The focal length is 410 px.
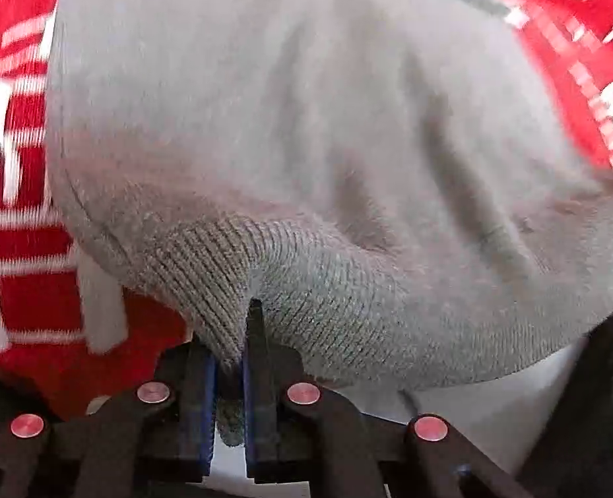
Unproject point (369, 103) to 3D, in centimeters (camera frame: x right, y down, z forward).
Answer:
(3.8, -8.2, 22.3)

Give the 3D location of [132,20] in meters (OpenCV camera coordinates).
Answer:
(-0.084, -0.115, 0.168)

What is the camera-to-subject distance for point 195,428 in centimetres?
7.3

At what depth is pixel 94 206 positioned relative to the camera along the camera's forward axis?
0.367ft

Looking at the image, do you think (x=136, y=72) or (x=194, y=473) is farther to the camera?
(x=136, y=72)

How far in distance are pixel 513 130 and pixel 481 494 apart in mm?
299

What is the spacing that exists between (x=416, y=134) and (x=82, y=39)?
0.623 ft

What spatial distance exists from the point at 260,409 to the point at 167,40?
0.585ft

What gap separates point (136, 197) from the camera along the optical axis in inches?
4.46

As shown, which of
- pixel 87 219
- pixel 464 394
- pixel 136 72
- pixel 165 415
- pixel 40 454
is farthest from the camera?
pixel 464 394

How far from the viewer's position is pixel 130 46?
0.539ft

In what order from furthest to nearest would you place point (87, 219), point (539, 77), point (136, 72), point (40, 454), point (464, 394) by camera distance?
1. point (539, 77)
2. point (464, 394)
3. point (136, 72)
4. point (87, 219)
5. point (40, 454)

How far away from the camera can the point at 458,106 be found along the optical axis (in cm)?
26.1

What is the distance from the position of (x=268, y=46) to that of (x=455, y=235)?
0.144 metres

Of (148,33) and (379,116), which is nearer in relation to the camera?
(148,33)

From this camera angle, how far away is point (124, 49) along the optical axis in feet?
0.531

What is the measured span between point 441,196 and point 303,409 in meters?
0.173

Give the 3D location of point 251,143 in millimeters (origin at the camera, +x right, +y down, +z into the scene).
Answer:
(-25, -49, 183)

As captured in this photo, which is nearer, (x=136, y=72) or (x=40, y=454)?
(x=40, y=454)

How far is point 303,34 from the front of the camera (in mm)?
218

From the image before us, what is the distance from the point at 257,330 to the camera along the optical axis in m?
0.098

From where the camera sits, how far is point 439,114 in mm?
243

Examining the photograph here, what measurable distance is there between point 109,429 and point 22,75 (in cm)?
21.5
